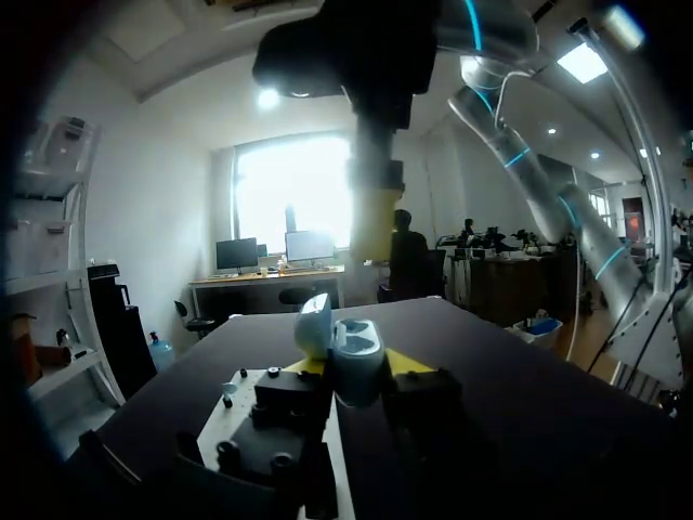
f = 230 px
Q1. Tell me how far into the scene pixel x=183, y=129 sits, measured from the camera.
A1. 1660 mm

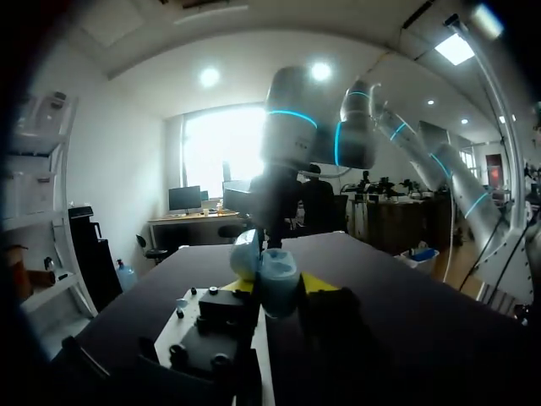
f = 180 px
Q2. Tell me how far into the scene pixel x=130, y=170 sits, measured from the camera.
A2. 1645 mm

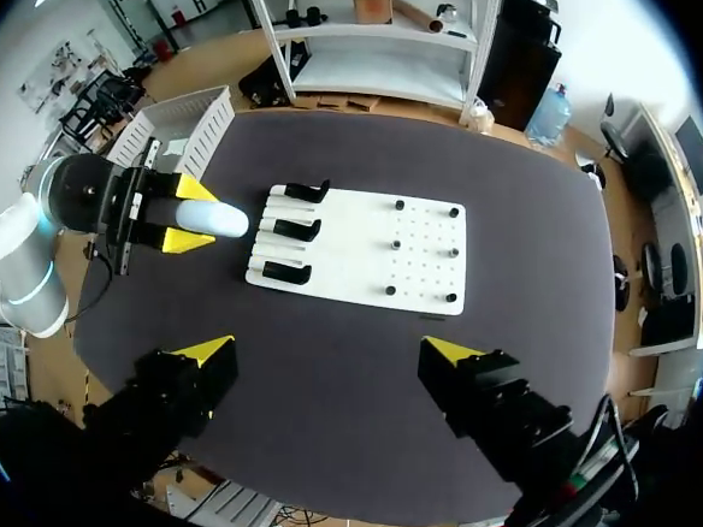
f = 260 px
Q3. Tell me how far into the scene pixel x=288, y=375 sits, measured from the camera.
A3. 304 mm

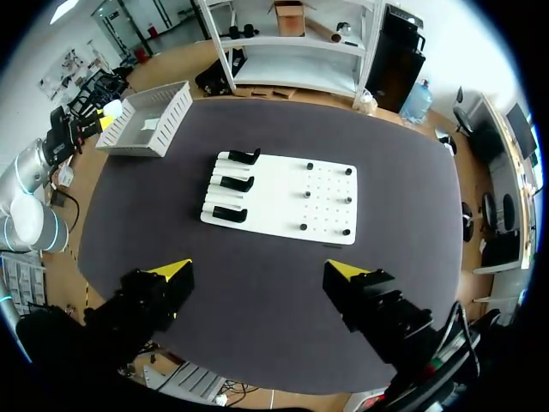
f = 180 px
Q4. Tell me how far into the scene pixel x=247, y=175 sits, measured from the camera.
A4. 362 mm

